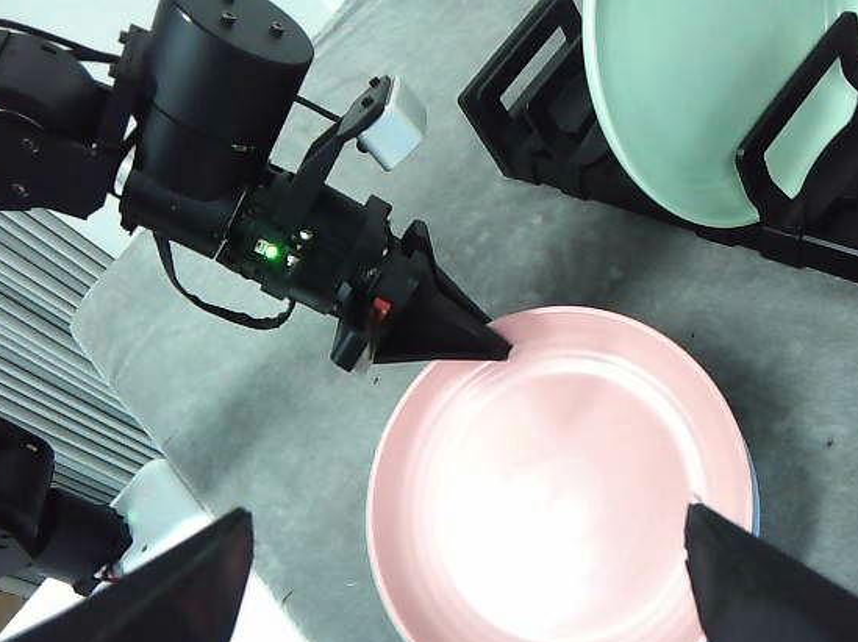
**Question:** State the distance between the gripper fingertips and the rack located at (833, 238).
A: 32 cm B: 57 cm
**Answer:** A: 32 cm

